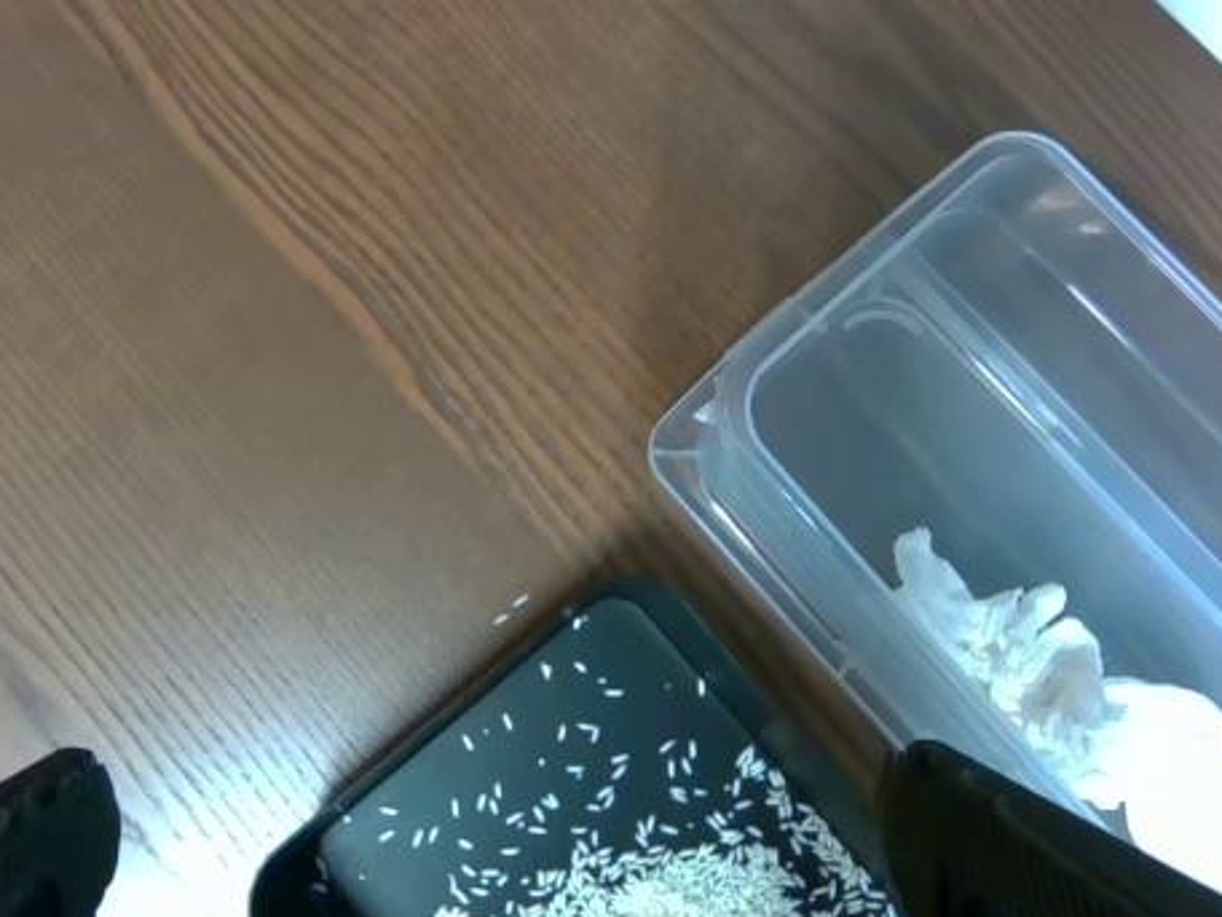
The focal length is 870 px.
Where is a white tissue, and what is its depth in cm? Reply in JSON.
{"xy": [1142, 752], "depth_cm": 29.8}
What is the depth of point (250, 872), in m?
0.335
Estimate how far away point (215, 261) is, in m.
0.366
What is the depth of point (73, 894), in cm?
8.7
